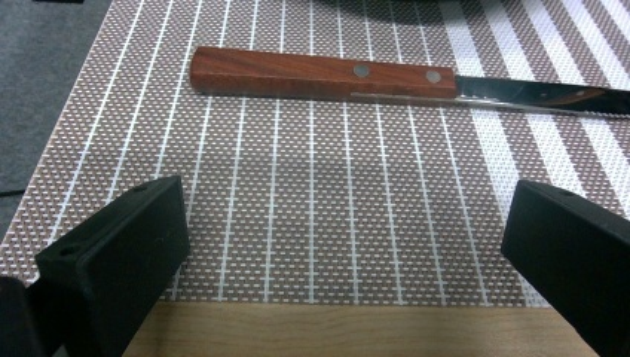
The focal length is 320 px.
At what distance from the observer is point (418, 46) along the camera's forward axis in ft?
0.47

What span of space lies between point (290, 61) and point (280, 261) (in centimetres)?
7.3

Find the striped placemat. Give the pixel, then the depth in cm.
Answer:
(297, 207), 10.3 cm

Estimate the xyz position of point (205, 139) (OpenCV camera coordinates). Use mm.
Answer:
(-38, -14, 113)

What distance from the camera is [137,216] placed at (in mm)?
64

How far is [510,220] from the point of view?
3.35 inches

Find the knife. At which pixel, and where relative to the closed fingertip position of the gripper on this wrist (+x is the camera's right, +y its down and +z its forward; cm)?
(387, 81), offset (1.7, -4.4, 0.7)

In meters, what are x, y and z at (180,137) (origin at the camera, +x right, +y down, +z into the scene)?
(-0.047, -0.014, 0.113)

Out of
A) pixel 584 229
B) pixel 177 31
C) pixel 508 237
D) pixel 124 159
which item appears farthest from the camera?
pixel 177 31

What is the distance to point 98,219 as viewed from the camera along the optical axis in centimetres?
6.2

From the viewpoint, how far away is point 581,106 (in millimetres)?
130

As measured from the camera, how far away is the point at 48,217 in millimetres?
97

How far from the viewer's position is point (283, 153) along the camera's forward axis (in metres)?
0.11

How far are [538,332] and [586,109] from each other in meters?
0.09

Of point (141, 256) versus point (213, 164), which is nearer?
point (141, 256)

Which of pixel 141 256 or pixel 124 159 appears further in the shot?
pixel 124 159

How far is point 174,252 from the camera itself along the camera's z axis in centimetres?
7.7

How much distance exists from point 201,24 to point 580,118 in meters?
0.16

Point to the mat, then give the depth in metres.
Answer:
(312, 194), 0.106 metres

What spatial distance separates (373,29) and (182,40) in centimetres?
8.4
